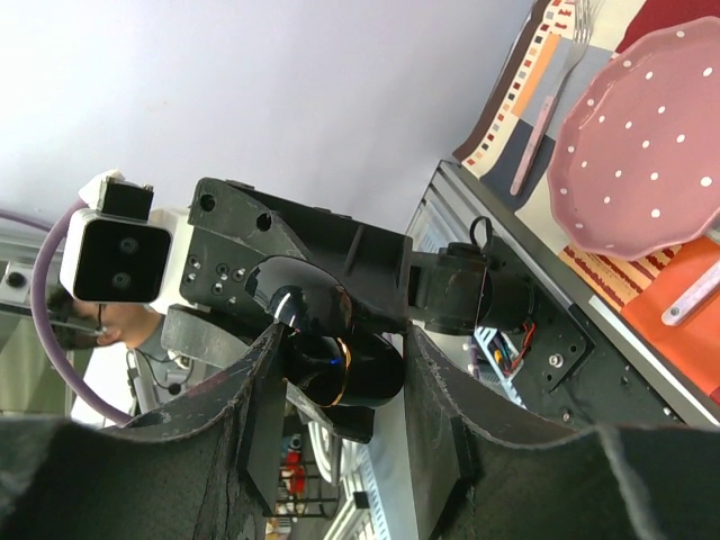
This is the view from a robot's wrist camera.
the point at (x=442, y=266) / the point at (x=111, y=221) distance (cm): 28.7
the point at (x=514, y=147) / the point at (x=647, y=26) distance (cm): 17.9
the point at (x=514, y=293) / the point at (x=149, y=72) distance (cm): 51.6
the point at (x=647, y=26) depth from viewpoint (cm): 40.1
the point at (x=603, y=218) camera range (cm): 40.4
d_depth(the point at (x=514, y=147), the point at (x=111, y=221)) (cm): 34.6
